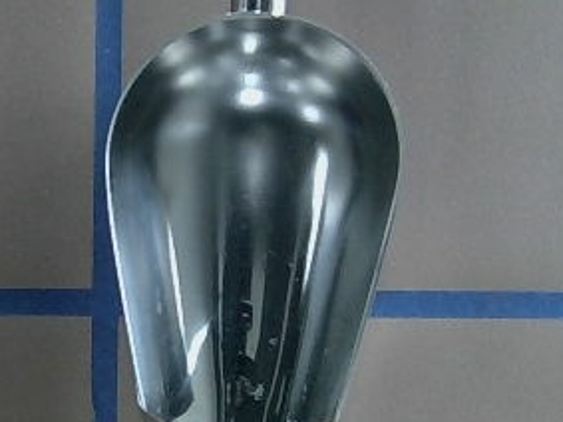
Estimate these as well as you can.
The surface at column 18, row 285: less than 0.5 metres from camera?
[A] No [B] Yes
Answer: [B] Yes
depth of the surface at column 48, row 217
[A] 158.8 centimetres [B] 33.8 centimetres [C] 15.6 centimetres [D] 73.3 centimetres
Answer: [B] 33.8 centimetres
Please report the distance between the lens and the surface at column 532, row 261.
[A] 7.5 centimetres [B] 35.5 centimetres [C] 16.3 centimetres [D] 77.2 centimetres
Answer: [B] 35.5 centimetres
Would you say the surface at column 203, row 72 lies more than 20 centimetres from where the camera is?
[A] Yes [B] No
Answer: [A] Yes
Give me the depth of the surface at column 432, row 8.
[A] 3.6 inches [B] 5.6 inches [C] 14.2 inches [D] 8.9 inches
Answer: [C] 14.2 inches
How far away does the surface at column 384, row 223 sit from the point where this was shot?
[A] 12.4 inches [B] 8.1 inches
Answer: [A] 12.4 inches
